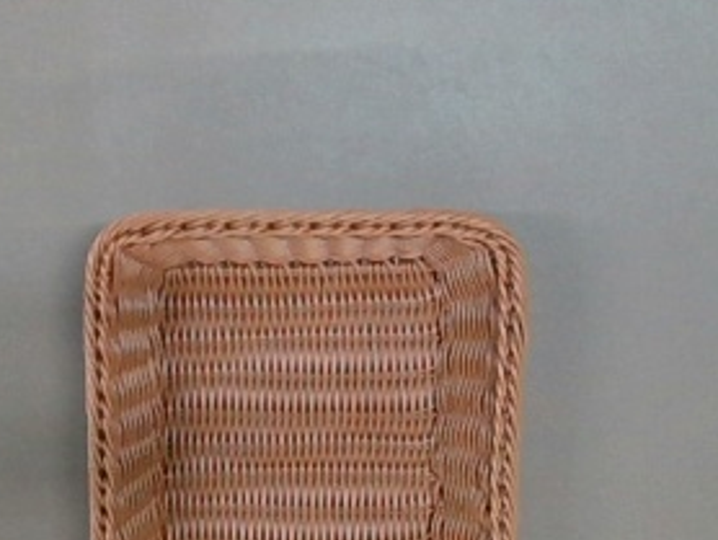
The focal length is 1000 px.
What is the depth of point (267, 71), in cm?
58.2
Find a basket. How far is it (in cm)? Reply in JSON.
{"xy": [308, 375], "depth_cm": 60.4}
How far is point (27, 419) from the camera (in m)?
0.609
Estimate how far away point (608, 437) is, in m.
0.606
